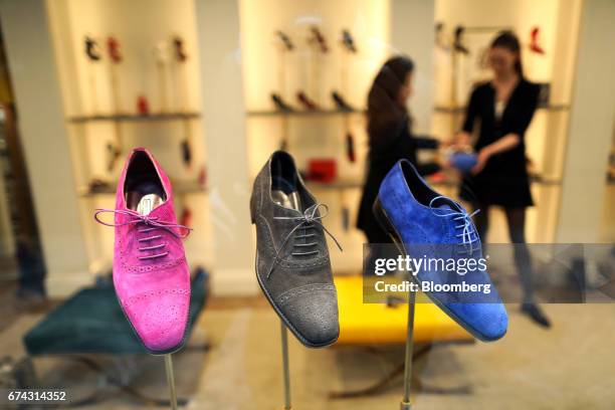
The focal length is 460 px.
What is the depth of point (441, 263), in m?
0.595
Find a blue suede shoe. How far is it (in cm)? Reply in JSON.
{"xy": [442, 242], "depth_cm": 59.4}
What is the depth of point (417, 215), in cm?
60.9
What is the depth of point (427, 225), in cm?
60.2
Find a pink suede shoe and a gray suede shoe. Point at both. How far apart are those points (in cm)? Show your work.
Pink suede shoe: pixel (151, 256), depth ≈ 59.6 cm
Gray suede shoe: pixel (294, 253), depth ≈ 59.0 cm
Gap across the image ≈ 18.5 cm
Depth gap = 59.6 − 59.0 = 0.6 cm
Distance = √(gap across the image² + depth gap²) = √(18.5² + 0.6²) = 18.5 cm
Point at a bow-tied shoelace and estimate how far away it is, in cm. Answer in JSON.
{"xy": [146, 228], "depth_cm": 59.9}
